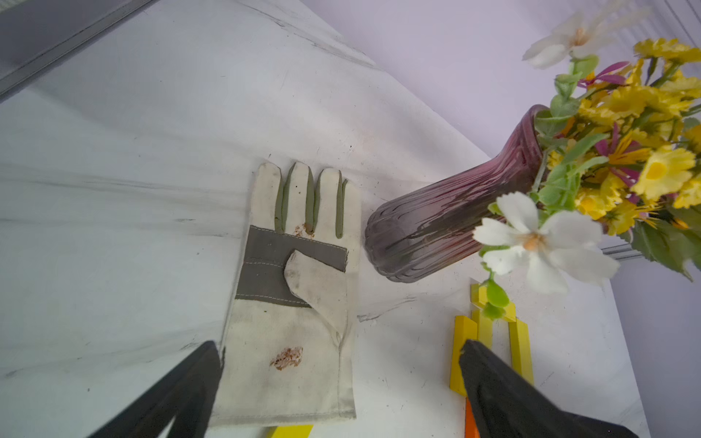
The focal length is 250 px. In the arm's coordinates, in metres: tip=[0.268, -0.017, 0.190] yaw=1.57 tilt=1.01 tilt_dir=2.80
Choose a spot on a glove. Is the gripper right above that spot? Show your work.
Glove: pixel (286, 382)
Where the gripper would land: (258, 349)
Offset right in the image ≈ 0.029 m
Offset up in the image ≈ -0.026 m
Image right, in the arm's axes = (cos(yaw), sin(yaw)) = (cos(1.57), sin(1.57)) = (0.001, 1.000)
Image up, in the arm's axes = (-sin(yaw), cos(yaw)) = (-1.000, 0.001)
Move = offset right × image right + offset up × image up = 0.029 × (0.001, 1.000) + (-0.026) × (-1.000, 0.001) = (0.026, 0.029) m
New position = tip + move = (0.268, -0.017) + (0.026, 0.029) = (0.294, 0.012) m
Length of the move = √(0.026² + 0.029²) = 0.039 m
Lined up (within 0.02 m)? 0.039 ≥ 0.02, so no
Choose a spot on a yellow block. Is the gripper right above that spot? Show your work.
Yellow block: pixel (466, 326)
Where the gripper would land: (258, 349)
Offset right in the image ≈ 0.282 m
Offset up in the image ≈ 0.025 m
Image right, in the arm's axes = (cos(yaw), sin(yaw)) = (cos(1.57), sin(1.57)) = (0.001, 1.000)
Image up, in the arm's axes = (-sin(yaw), cos(yaw)) = (-1.000, 0.001)
Move = offset right × image right + offset up × image up = 0.282 × (0.001, 1.000) + 0.025 × (-1.000, 0.001) = (-0.025, 0.282) m
New position = tip + move = (0.268, -0.017) + (-0.025, 0.282) = (0.243, 0.265) m
Length of the move = √((-0.025)² + 0.282²) = 0.283 m
Lined up (within 0.02 m)? 0.283 ≥ 0.02, so no
